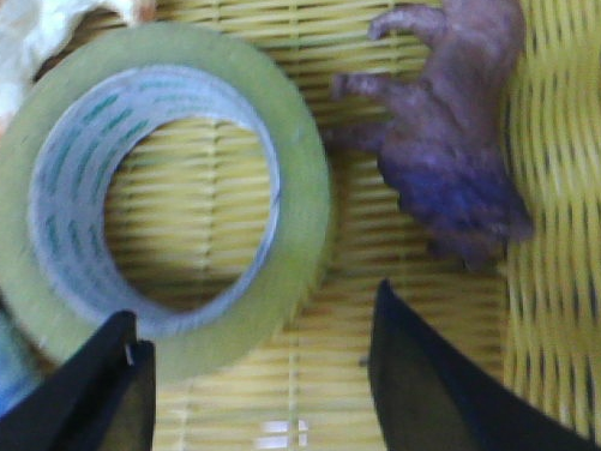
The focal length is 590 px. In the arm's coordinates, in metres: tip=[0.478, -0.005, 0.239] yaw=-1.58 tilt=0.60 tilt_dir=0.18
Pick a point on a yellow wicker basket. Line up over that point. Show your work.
Yellow wicker basket: pixel (283, 419)
Spot straight below the gripper: (299, 339)
Gap right in the picture ≈ -0.007 m
Gap up in the picture ≈ -0.028 m
Picture right, in the arm's axes = (cos(yaw), sin(yaw)) = (cos(-1.58), sin(-1.58)) = (-0.009, -1.000)
Picture up, in the arm's axes = (-sin(yaw), cos(yaw)) = (1.000, -0.009)
Move = gap right · picture right + gap up · picture up = -0.007 · (-0.009, -1.000) + (-0.028) · (1.000, -0.009) = (-0.028, 0.007) m
Target = tip + move = (0.478, -0.005) + (-0.028, 0.007) = (0.450, 0.002) m
Length of the move = √((-0.028)² + 0.007²) = 0.029 m
Lined up to begin with (within 0.02 m)? 0.029 ≥ 0.02, so no
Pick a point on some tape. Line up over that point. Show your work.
Tape: pixel (137, 79)
Spot straight below the gripper: (299, 339)
Gap right in the picture ≈ -0.046 m
Gap up in the picture ≈ 0.085 m
Picture right, in the arm's axes = (cos(yaw), sin(yaw)) = (cos(-1.58), sin(-1.58)) = (-0.009, -1.000)
Picture up, in the arm's axes = (-sin(yaw), cos(yaw)) = (1.000, -0.009)
Move = gap right · picture right + gap up · picture up = -0.046 · (-0.009, -1.000) + 0.085 · (1.000, -0.009) = (0.085, 0.045) m
Target = tip + move = (0.478, -0.005) + (0.085, 0.045) = (0.563, 0.040) m
Length of the move = √(0.085² + 0.045²) = 0.096 m
Lined up to begin with (within 0.02 m)? 0.096 ≥ 0.02, so no
